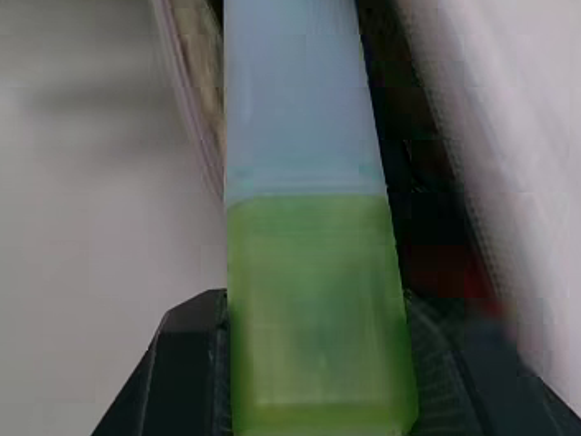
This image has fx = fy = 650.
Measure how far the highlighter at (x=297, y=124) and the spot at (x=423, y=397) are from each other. 2 inches
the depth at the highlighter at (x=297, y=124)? 4 inches
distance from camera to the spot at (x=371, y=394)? 3 inches
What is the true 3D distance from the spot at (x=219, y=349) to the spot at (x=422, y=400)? 1 inch
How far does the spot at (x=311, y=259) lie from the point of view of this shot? 4 inches
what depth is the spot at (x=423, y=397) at 3 inches
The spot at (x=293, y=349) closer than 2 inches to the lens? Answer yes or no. No
